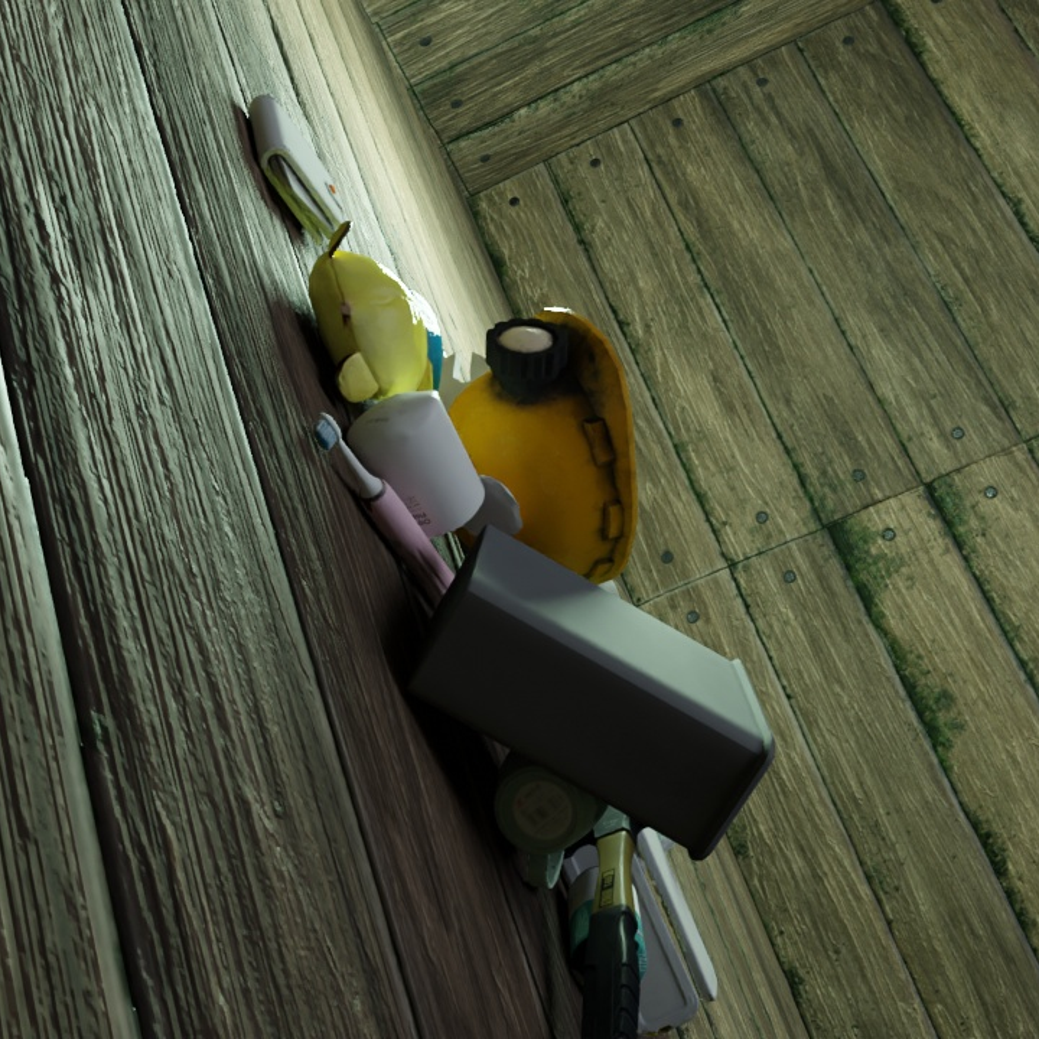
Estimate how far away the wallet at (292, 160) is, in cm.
115.5
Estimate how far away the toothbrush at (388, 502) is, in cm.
95.6
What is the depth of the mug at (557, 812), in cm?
95.4
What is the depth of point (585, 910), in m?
0.967
